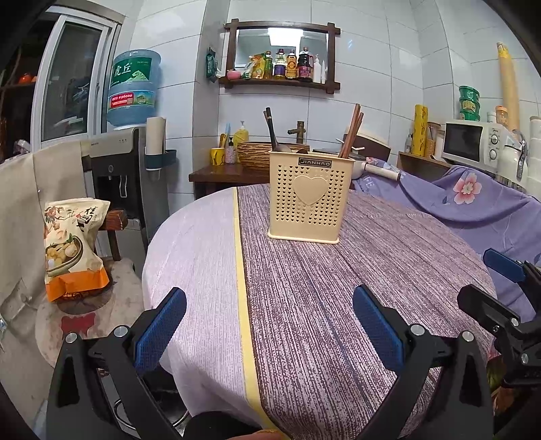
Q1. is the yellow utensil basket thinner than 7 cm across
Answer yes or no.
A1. no

